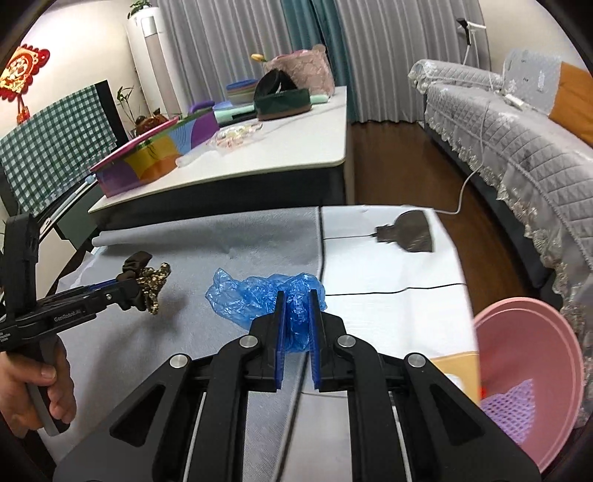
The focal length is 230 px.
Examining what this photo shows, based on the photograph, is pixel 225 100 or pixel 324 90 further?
pixel 225 100

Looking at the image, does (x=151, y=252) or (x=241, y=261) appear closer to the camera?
(x=241, y=261)

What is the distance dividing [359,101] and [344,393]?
2.054m

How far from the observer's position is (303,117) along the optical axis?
43.3 centimetres

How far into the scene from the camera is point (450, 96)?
0.732 meters

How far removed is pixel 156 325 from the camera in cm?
22.8

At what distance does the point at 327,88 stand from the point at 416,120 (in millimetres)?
1502

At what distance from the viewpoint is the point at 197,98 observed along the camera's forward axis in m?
1.786

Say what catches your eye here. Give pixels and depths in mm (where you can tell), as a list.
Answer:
- net (512, 408)
- crumpled plastic bag (259, 293): 142 mm
- box (156, 159): 317 mm
- table (297, 148): 272 mm
- basin (526, 371)
- sofa (519, 148)

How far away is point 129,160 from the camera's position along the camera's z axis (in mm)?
304

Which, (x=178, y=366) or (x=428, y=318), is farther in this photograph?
(x=428, y=318)

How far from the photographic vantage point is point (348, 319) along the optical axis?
189 millimetres

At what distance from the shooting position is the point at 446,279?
0.589ft

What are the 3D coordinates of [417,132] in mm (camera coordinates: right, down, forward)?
(928, -849, 1416)

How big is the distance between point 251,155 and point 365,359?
289 millimetres

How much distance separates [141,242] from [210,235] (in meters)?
0.167

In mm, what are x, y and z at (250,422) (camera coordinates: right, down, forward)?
(-37, 143, 138)

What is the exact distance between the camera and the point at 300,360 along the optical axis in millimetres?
173
